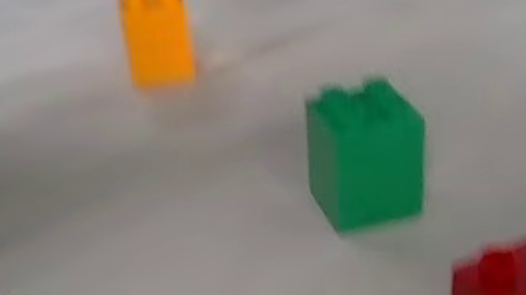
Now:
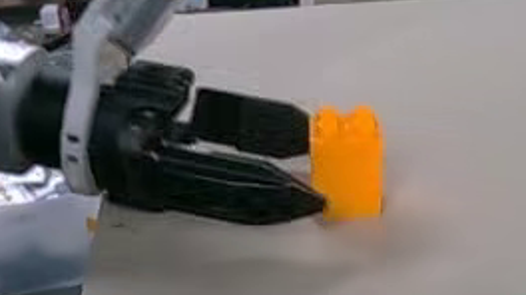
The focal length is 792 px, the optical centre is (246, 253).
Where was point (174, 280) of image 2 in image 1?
[12, 161]
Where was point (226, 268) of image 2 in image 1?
[60, 144]
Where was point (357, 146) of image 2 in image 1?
[164, 16]
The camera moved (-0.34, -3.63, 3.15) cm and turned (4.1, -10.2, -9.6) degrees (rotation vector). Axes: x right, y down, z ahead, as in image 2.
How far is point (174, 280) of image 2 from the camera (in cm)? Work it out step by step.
Same point in image 1: (12, 161)
Lens distortion: small
With the camera's turn undone = (12, 161) rotated by (-4.1, 10.2, 9.6) degrees = (173, 195)
Parallax in y = 195 − 280 = -85 px
Pixels from centre = 195 − 253 = -58 px
Depth = (focal length × move down − pixels from centre × move ahead) ÷ parallax = (792 × (-3.63) − (-58) × 3.15) ÷ (-85) = (-2874.96 − (-182.7)) ÷ (-85) = -2692.26 ÷ (-85) = 31.7 cm
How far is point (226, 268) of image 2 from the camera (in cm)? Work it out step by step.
Same point in image 1: (60, 144)
Lens distortion: small
With the camera's turn undone = (60, 144) rotated by (-4.1, 10.2, 9.6) degrees = (220, 186)
Parallax in y = 186 − 268 = -82 px
Pixels from centre = 186 − 253 = -67 px
Depth = (focal length × move down − pixels from centre × move ahead) ÷ parallax = (792 × (-3.63) − (-67) × 3.15) ÷ (-82) = (-2874.96 − (-211.05)) ÷ (-82) = -2663.91 ÷ (-82) = 32.5 cm
